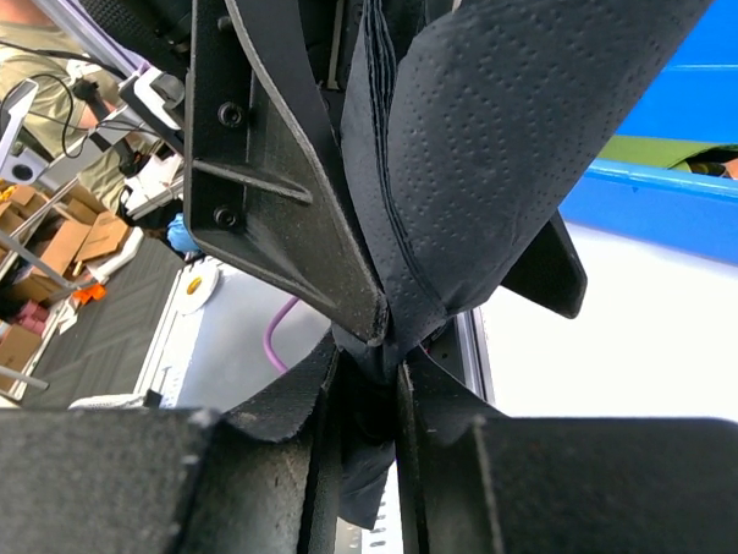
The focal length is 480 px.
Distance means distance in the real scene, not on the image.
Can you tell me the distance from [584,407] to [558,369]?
0.042m

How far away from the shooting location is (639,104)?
0.567 meters

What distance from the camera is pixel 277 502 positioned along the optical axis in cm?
5.5

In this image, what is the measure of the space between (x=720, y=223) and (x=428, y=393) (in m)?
0.365

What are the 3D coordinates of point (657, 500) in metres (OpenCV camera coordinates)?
(0.018, 0.014, 0.030)

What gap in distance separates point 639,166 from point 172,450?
0.406 m

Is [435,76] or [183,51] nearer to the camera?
[435,76]

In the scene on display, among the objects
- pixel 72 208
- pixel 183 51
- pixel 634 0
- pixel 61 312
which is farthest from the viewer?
pixel 72 208

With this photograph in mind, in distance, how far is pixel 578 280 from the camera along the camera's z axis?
13.2 centimetres

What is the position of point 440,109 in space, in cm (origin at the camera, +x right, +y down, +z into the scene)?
(1.2, -2.7, 7.8)

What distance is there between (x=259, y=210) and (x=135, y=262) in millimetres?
3748

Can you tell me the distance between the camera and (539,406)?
1.376 ft

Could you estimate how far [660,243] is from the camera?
440 millimetres

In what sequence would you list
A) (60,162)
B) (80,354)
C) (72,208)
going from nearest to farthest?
1. (60,162)
2. (80,354)
3. (72,208)

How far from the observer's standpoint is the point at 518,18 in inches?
2.62

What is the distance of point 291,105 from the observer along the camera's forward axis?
108mm

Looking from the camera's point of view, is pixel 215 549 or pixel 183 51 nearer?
pixel 215 549

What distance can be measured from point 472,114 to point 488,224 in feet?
0.064

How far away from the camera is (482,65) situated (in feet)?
0.235

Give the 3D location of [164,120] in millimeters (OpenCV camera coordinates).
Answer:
(-203, -155, 474)

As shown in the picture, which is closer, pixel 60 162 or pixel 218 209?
pixel 218 209

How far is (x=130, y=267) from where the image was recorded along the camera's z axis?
11.489ft

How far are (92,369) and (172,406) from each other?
253.3 cm
